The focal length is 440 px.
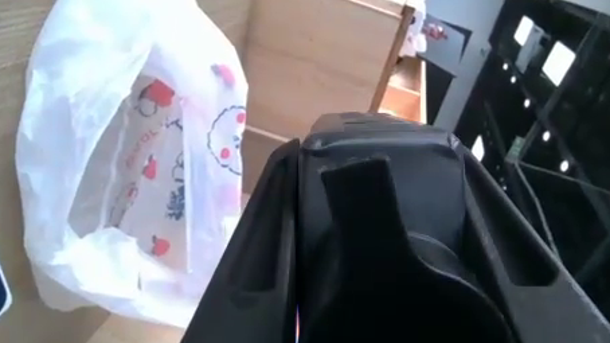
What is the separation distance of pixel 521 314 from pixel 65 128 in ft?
1.056

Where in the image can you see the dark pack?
(375, 229)

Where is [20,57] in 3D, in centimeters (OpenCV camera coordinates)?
(-20.2, -8.2, 32.5)

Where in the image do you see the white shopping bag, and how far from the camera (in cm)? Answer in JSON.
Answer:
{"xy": [139, 140], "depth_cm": 51.9}

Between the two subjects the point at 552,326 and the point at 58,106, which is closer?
the point at 552,326

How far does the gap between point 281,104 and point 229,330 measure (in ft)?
2.490

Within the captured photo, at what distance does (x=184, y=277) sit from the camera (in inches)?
19.74

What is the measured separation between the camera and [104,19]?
1.073 feet

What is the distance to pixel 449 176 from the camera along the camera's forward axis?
94mm

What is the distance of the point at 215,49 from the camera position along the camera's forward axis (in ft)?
1.352

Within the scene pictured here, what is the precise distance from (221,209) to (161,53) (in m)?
0.170

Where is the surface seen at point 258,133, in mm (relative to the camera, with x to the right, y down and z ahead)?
(-84, -70, 828)

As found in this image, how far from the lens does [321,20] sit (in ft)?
2.435

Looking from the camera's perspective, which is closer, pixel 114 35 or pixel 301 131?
pixel 114 35

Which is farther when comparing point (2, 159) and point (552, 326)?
point (2, 159)

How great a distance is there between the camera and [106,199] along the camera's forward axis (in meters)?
0.497

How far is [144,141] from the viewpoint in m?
0.523

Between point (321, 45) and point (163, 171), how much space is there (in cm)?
38.3

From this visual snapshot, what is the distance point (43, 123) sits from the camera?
1.045 ft
